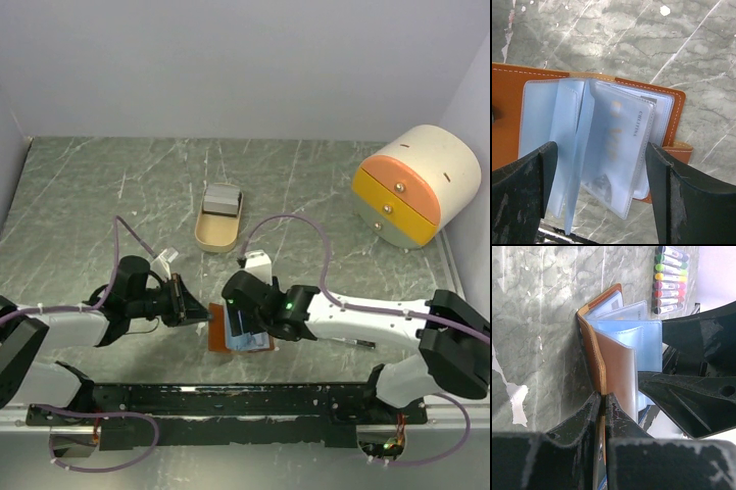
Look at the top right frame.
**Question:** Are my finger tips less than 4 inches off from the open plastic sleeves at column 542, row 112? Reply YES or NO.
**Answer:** YES

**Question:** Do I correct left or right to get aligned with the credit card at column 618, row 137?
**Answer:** The answer is right.

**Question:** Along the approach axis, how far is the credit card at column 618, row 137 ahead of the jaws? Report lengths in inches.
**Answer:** 0.2 inches more.

